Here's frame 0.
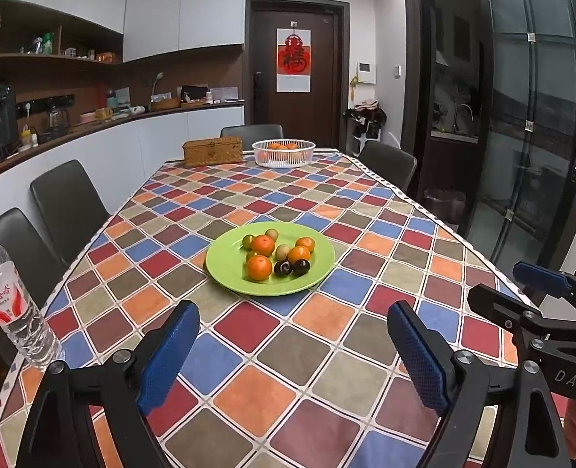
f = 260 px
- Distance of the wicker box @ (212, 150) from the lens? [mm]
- Roughly 1044 millimeters
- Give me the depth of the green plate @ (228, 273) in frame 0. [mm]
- Roughly 418 millimeters
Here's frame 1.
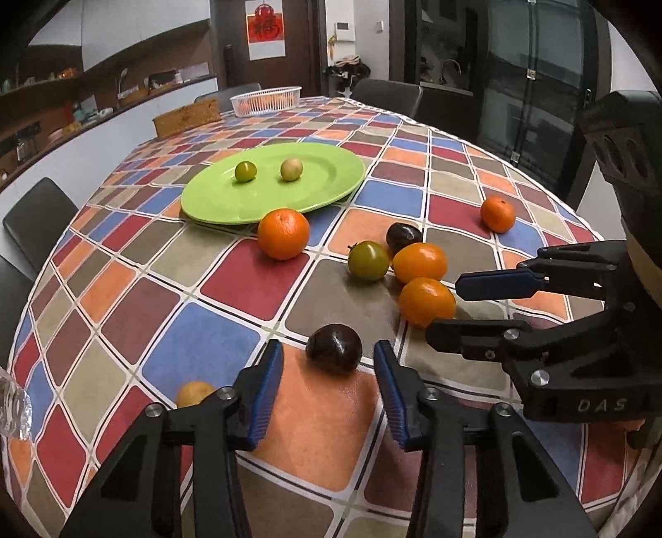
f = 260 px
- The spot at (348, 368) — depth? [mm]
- Roughly 125 millimeters
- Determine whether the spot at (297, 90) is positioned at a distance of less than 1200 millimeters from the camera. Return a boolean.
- True
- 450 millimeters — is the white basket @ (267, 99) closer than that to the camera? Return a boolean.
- False
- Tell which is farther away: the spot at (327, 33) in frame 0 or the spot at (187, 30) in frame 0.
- The spot at (327, 33) in frame 0
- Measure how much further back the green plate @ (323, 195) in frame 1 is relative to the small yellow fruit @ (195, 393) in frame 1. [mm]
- Roughly 136 millimeters
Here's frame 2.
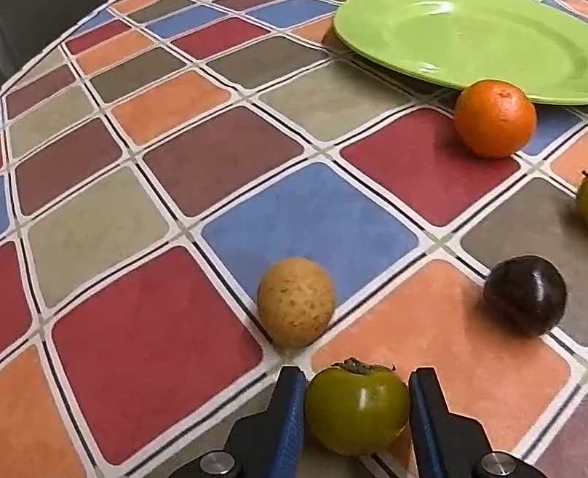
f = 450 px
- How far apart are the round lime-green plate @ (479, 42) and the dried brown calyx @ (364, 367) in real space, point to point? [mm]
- Roughly 282 millimeters
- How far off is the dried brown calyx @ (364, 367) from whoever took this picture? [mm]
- Roughly 115 millimeters
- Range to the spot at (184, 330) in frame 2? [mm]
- Roughly 159 millimeters
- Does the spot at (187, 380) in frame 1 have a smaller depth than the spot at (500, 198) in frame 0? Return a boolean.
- True
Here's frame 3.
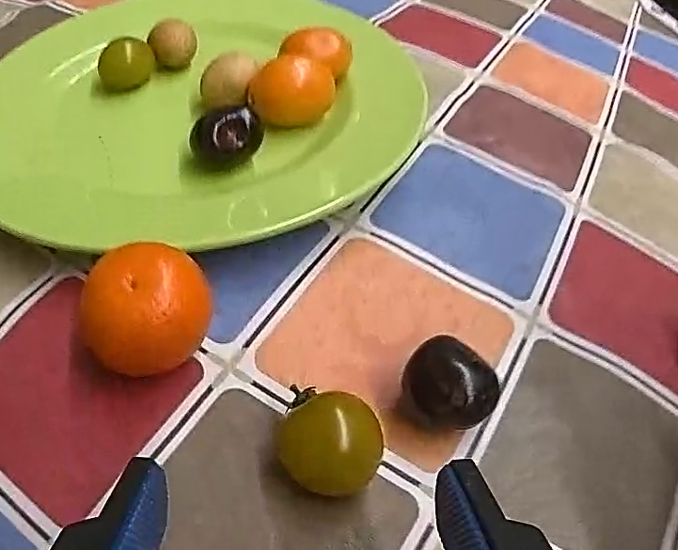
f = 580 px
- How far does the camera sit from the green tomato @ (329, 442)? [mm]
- Roughly 142 millimeters
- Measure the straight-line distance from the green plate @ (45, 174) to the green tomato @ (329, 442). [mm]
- Roughly 166 millimeters
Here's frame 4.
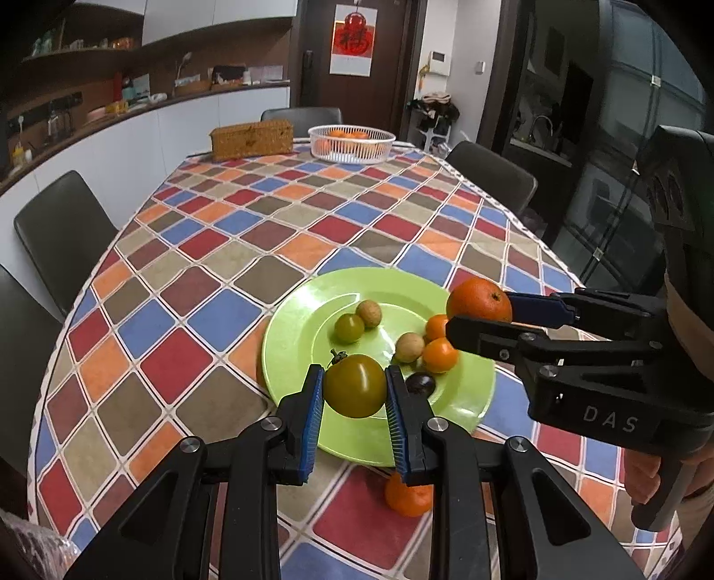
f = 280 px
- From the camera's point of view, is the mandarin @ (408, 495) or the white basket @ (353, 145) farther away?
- The white basket
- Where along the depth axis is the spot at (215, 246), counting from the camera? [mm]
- Roughly 373 millimeters
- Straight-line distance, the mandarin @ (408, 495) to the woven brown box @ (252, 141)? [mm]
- Roughly 882 millimeters
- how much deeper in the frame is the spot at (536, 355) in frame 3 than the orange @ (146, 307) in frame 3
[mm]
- Roughly 39 millimeters
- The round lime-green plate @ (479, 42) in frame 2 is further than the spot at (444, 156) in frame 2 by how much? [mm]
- Roughly 83 millimeters
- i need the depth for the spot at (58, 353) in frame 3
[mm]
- Roughly 175 millimeters
